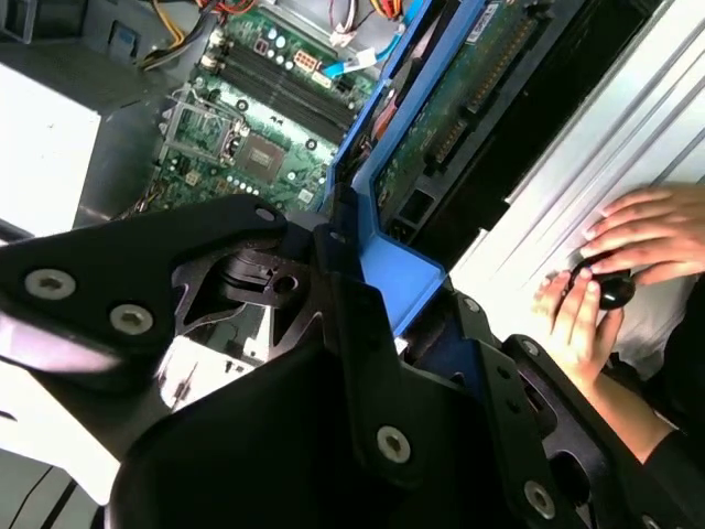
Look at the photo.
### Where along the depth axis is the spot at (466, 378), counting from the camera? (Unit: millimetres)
100 millimetres from the camera.

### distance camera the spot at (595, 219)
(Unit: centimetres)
Maybe 47.9 centimetres.

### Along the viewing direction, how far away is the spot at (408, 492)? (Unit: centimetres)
Maybe 6.1 centimetres.

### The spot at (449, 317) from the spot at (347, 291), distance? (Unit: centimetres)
4.4 centimetres or so.

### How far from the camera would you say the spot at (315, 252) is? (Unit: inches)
Estimated at 4.4 inches.

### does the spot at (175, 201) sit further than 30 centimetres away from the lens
Yes

